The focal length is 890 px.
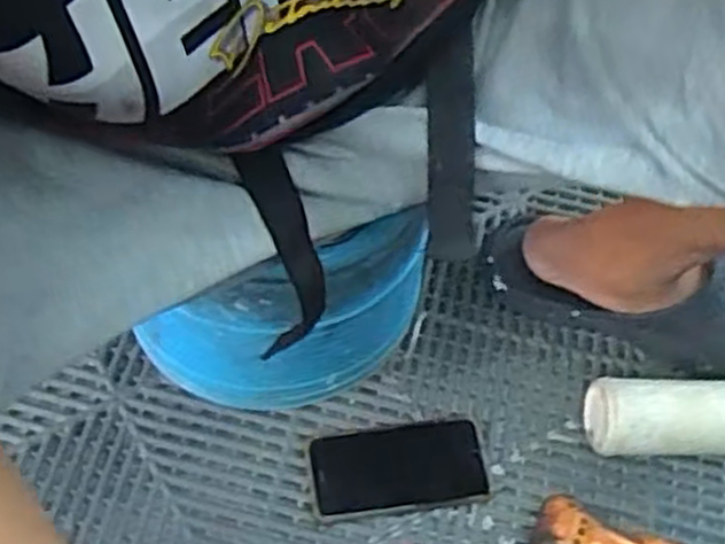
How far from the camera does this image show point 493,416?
726 millimetres

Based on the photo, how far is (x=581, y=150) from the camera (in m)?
0.44

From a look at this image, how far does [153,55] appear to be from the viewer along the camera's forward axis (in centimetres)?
31.3

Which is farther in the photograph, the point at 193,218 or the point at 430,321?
the point at 430,321

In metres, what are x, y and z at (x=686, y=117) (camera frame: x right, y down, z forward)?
(0.151, -0.072, 0.423)

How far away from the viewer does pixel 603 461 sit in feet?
2.33

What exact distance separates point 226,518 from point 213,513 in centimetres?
1.0

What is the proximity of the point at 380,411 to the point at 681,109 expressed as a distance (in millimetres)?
377

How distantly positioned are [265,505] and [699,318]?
1.198ft

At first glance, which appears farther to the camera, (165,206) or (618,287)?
(618,287)

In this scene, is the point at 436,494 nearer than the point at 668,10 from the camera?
No

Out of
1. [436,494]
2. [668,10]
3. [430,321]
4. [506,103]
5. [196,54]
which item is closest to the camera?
[196,54]

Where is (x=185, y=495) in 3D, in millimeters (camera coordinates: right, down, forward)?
(-133, 168, 667)

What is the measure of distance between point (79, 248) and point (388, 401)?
401mm

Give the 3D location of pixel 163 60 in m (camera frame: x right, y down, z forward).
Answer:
(-0.071, -0.075, 0.315)

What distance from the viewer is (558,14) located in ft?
1.43

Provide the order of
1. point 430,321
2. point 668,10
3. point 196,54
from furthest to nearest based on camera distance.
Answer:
point 430,321 → point 668,10 → point 196,54

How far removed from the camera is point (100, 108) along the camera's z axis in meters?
0.31

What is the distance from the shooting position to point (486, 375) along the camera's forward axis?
2.438 feet

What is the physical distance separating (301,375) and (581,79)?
1.078 ft

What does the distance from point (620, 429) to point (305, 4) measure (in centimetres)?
44.1

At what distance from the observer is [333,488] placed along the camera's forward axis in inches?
26.66

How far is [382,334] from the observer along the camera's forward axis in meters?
0.69
